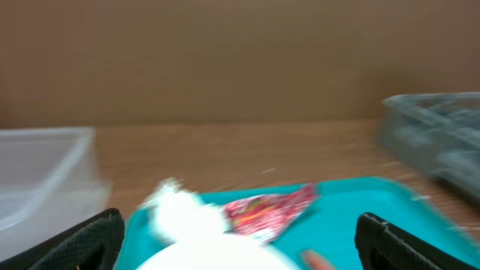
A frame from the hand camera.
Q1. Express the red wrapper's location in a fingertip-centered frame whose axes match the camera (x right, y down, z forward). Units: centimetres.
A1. [3.0, 7.0, 22.8]

